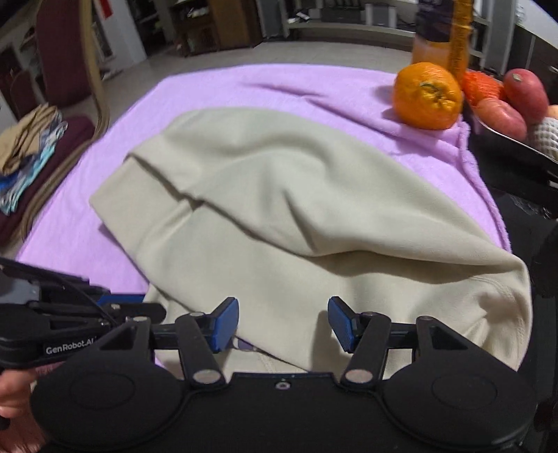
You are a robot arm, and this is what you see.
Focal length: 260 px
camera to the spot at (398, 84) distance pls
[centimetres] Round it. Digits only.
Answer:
26
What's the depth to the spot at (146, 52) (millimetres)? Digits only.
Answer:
2655
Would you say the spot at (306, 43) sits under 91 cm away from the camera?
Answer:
no
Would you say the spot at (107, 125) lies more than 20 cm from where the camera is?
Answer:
yes
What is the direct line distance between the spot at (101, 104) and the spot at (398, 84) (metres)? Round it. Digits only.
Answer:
0.60
